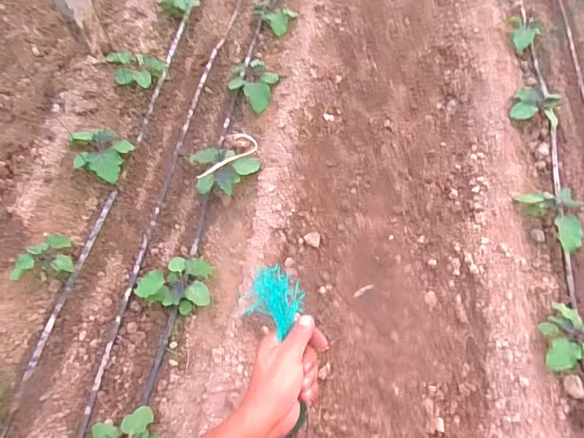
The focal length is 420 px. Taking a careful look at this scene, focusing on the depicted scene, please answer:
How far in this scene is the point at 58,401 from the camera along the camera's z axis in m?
1.436

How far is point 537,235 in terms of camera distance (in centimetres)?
173.2

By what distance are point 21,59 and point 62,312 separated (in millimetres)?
1413

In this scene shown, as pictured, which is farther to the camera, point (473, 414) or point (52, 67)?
point (52, 67)

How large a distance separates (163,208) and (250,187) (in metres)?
0.395

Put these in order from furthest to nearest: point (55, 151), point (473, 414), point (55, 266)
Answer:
point (55, 151) → point (55, 266) → point (473, 414)

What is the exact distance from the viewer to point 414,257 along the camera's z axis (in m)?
1.660

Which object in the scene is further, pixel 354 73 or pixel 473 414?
pixel 354 73

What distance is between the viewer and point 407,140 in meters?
1.959

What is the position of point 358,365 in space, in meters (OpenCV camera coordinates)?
(0.234, 0.510, 1.476)

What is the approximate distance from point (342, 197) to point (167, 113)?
3.150ft

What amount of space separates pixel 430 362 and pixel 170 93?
1690 millimetres

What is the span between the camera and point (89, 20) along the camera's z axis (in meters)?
1.964

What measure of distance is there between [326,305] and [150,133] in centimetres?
115.2

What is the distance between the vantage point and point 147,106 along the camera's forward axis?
2.058m

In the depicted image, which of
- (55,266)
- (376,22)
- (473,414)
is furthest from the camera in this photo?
(376,22)

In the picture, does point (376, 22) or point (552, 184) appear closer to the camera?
point (552, 184)

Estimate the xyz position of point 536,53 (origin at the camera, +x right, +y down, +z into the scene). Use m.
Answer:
(1.359, -0.920, 2.345)

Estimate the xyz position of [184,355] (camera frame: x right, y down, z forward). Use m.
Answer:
(-0.377, 0.480, 1.486)

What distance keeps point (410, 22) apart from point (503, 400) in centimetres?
199.2

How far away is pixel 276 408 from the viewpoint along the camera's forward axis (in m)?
0.443

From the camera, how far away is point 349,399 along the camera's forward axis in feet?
4.669

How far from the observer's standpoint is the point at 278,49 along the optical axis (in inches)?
87.85
